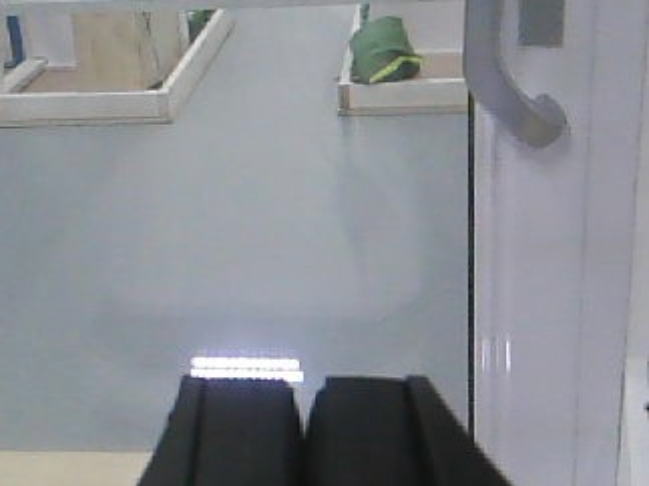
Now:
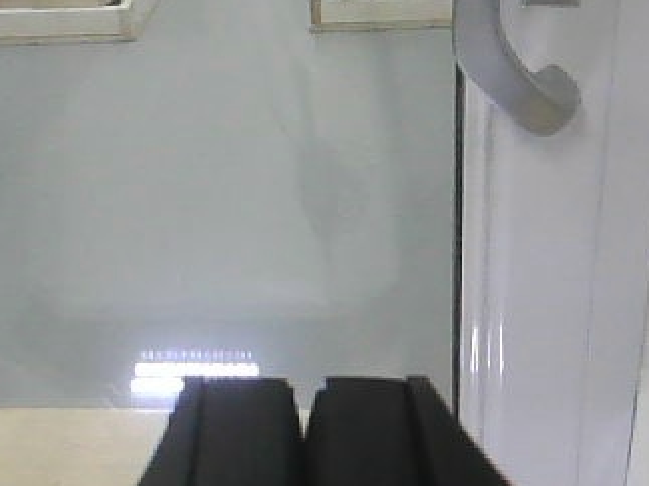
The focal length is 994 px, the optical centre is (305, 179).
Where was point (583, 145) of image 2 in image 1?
[567, 154]
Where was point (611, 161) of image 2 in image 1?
[590, 168]
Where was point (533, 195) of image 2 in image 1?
[529, 196]
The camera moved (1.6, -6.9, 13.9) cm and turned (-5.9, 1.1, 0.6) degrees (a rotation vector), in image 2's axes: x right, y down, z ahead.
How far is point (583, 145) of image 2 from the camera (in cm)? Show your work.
Match in image 1: (567, 154)
Lens distortion: small
Without the rotation = (567, 154) rotated by (5.9, -1.1, -0.6) degrees = (548, 49)
Disparity in y = 49 - 145 = -96 px
Pixels from centre = 49 - 179 = -130 px
Depth = (focal length * move down - pixels from centre * move ahead) / disparity = (994 * (-6.9) - (-130) * 13.9) / (-96) = (-6858.6 - (-1807)) / (-96) = -5051.6 / (-96) = 52.6 cm
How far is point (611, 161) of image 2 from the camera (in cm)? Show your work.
Match in image 1: (590, 168)
Lens distortion: small
Without the rotation = (590, 168) rotated by (5.9, -1.1, -0.6) degrees = (571, 63)
Disparity in y = 63 - 161 = -98 px
Pixels from centre = 63 - 179 = -116 px
Depth = (focal length * move down - pixels from centre * move ahead) / disparity = (994 * (-6.9) - (-116) * 13.9) / (-98) = (-6858.6 - (-1612.4)) / (-98) = -5246.2 / (-98) = 53.5 cm
